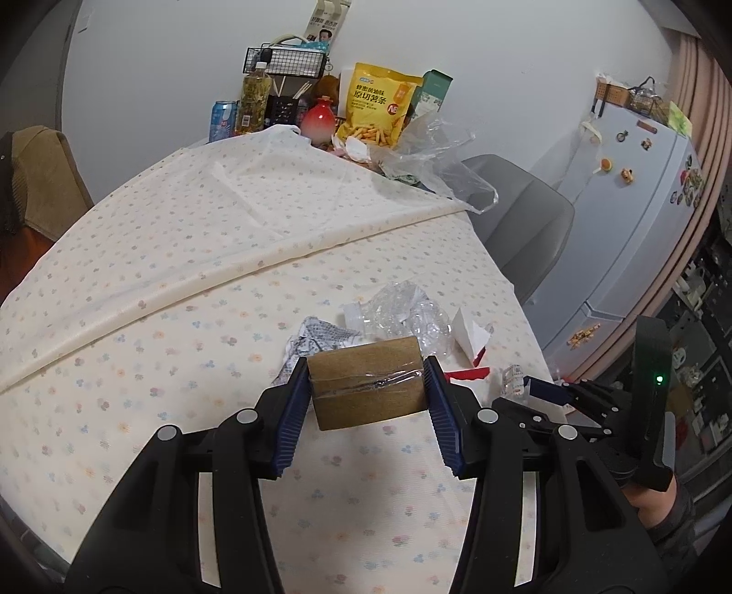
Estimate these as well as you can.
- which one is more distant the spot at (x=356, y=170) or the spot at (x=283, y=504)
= spot at (x=356, y=170)
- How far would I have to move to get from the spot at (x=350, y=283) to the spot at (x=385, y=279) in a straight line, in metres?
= 0.046
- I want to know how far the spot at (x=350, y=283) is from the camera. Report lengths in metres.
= 0.307
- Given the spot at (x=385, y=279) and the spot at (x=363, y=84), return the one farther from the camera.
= spot at (x=363, y=84)
